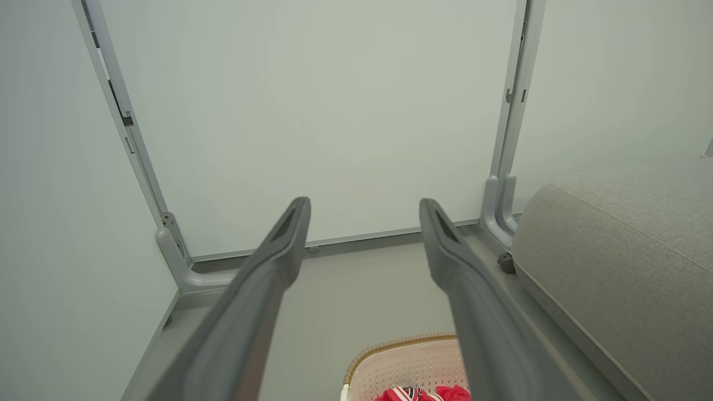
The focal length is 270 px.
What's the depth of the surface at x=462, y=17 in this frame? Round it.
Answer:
0.66 meters.
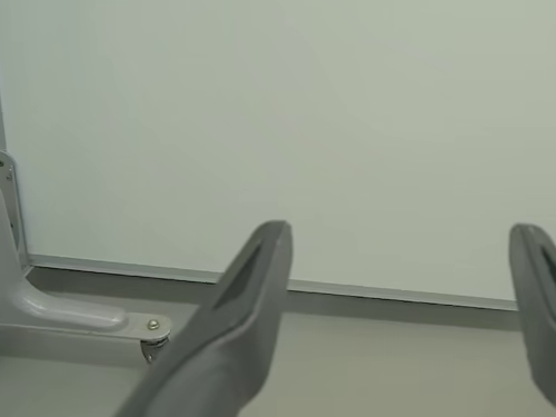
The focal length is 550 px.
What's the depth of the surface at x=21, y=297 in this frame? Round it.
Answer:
0.74 meters.
